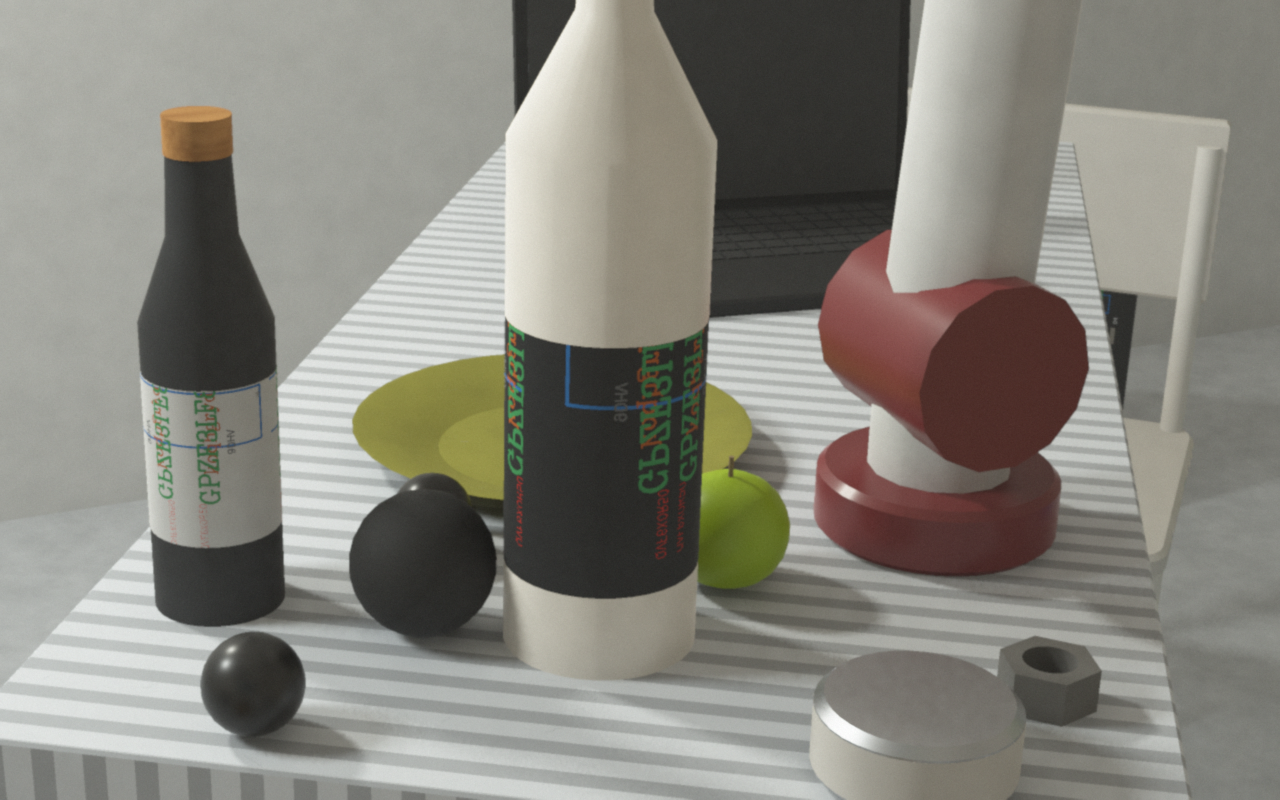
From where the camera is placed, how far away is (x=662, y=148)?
803 mm

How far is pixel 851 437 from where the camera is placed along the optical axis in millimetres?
1060

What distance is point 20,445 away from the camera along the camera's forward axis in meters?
3.19

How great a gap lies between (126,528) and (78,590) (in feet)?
0.73

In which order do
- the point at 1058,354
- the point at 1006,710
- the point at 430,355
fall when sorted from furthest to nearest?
the point at 430,355, the point at 1058,354, the point at 1006,710

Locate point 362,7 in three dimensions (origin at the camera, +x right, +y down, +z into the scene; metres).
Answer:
(-0.441, -0.624, 3.193)

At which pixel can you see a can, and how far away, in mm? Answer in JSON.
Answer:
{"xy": [916, 729], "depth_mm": 782}

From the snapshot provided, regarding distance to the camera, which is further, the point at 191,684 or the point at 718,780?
the point at 191,684

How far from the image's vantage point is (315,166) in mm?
3249

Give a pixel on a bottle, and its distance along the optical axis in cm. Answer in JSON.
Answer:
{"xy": [209, 393], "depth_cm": 87.5}

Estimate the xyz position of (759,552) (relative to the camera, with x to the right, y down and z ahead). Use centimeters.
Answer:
(5.6, 7.1, 94.2)

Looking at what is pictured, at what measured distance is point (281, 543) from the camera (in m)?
0.93

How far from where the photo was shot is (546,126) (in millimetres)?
807

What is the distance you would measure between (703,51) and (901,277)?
57.3cm

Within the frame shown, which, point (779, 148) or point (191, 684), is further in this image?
point (779, 148)

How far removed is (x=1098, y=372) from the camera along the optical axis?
1.27m

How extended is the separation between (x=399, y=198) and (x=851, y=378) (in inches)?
94.25

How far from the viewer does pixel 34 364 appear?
3.16 metres

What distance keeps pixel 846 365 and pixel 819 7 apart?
0.58 m
